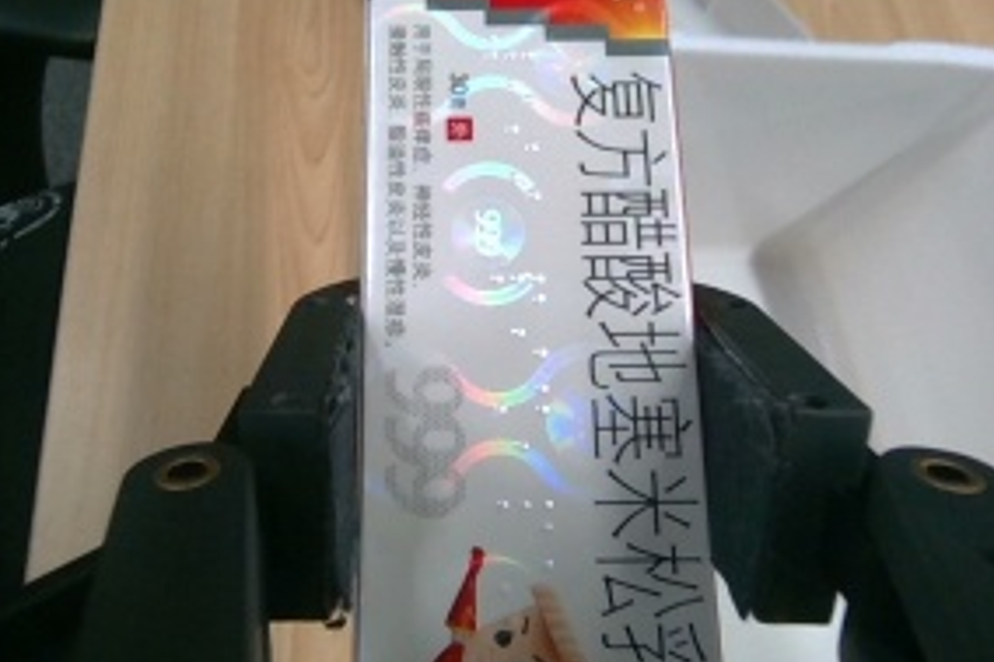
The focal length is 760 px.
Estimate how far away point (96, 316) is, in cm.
29.7
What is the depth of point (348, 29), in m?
0.373
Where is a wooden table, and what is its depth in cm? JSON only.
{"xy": [222, 141], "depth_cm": 33.7}
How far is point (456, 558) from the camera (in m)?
0.085
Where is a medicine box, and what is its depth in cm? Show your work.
Location: (519, 229)
Endpoints: (362, 297), (691, 297)
Size in pixels = 691 - 362 = 329 px
Actual size ≈ 4.0 cm
Depth = focal length × actual size / size in pixels = 760 × 4.0 / 329 = 9.2 cm
